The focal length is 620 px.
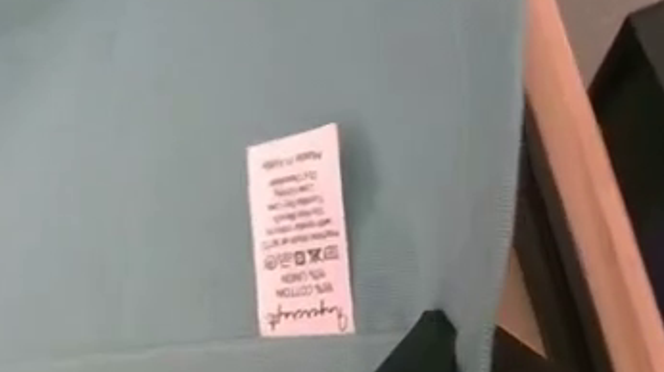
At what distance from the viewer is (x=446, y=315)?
3.95 inches

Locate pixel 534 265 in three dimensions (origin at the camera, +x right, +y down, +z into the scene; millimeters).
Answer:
(76, 30, 224)

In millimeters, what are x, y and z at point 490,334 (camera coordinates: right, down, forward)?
(24, 22, 90)

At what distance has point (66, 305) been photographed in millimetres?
251

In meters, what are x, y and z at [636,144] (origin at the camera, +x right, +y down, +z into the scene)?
(0.245, -0.034, 0.482)

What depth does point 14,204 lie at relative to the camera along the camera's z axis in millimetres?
265

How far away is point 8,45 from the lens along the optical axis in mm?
275

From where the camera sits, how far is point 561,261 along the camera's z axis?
21.3 cm

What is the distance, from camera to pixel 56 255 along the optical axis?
255 millimetres

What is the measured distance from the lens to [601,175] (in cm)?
22.7

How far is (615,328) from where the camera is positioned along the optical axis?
21.0 cm

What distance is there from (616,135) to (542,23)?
0.316 meters

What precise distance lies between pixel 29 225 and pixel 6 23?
0.085 meters

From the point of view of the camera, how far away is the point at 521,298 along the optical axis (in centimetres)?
23.0
